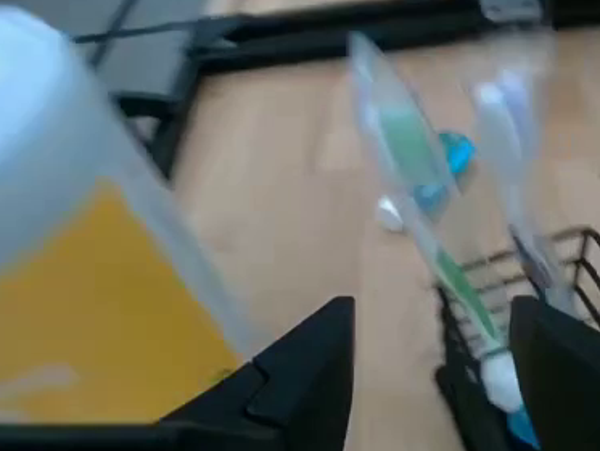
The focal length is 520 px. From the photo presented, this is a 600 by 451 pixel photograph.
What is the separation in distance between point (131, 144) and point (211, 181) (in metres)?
0.230

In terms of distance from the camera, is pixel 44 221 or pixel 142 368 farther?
pixel 142 368

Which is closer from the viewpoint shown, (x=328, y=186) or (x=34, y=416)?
(x=34, y=416)

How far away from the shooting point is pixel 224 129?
45.8 centimetres

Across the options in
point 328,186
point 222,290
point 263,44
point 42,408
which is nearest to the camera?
point 42,408

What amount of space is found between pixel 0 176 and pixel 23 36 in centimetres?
4.3

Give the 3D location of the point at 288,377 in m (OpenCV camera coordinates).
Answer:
(-0.001, 0.021, 0.071)

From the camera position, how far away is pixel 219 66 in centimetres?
51.1

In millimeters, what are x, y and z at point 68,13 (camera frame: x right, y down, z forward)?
(-1068, -993, 2621)

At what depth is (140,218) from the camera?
188mm

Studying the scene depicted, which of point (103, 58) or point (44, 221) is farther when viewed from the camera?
point (103, 58)

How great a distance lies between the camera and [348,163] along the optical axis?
39.8 cm

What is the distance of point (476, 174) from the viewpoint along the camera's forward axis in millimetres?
358

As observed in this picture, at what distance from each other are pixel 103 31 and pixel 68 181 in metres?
2.541

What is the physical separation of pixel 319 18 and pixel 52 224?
0.405 m

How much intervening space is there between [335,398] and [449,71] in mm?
408

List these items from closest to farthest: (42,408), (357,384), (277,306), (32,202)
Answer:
(32,202) < (42,408) < (357,384) < (277,306)

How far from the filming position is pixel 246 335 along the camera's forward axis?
0.275 meters

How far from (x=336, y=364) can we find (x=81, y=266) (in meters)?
0.114

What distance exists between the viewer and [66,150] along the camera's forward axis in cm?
15.8

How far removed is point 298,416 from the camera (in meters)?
0.065

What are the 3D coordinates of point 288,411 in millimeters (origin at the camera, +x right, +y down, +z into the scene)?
(-1, 22, 62)

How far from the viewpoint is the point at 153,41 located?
2286 millimetres
